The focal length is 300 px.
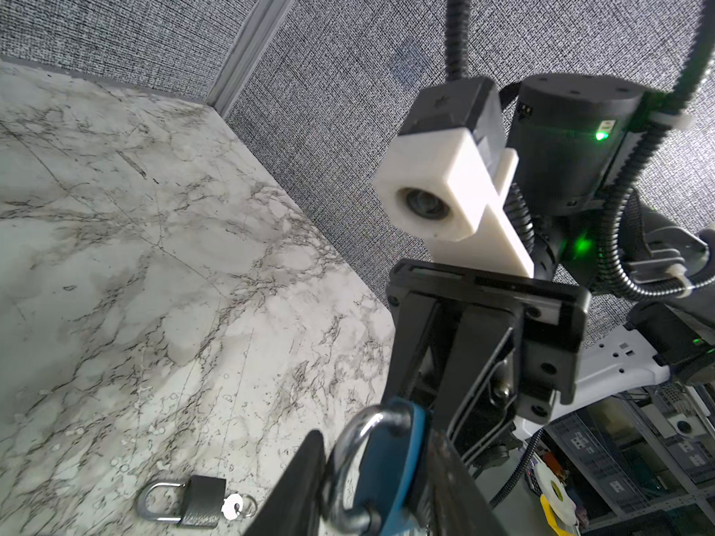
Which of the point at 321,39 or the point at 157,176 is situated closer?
the point at 157,176

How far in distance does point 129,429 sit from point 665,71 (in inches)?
34.34

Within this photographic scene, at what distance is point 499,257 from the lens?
13.4 cm

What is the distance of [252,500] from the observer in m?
0.275

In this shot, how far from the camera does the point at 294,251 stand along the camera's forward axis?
56.6 centimetres

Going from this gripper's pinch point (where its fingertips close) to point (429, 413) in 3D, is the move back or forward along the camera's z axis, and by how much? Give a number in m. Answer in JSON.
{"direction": "forward", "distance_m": 0.024}

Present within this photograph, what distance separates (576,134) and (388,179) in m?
0.114

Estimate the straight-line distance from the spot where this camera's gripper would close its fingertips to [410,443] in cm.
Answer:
1.9

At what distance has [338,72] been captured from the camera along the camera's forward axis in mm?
648

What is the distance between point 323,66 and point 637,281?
2.203 feet

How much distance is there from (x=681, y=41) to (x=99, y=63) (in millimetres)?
940

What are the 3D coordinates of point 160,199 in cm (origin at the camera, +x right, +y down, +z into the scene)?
(-26.0, -8.4, 41.7)

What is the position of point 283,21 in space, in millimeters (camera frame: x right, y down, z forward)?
(-151, -483, 651)

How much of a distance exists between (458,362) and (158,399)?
10.85 inches

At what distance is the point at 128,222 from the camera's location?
0.363 m

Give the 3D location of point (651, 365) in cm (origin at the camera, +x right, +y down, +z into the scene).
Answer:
(34.3, 10.6, 32.7)

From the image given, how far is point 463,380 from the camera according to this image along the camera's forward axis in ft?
0.385

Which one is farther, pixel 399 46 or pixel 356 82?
pixel 356 82

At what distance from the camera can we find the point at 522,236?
13.3 cm

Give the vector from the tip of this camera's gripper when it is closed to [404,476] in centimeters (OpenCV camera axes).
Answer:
(1.2, 1.5, 0.9)

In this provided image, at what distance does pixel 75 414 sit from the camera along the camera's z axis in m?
0.234

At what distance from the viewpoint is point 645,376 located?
332 millimetres

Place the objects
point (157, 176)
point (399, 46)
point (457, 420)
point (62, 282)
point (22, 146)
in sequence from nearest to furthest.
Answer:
point (457, 420) < point (62, 282) < point (22, 146) < point (157, 176) < point (399, 46)

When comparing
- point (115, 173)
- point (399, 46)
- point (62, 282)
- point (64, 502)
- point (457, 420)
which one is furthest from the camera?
point (399, 46)

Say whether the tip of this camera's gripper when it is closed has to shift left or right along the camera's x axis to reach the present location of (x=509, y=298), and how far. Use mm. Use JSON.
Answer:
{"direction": "right", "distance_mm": 64}

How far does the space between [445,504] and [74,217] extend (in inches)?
16.16

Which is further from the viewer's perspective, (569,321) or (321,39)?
(321,39)
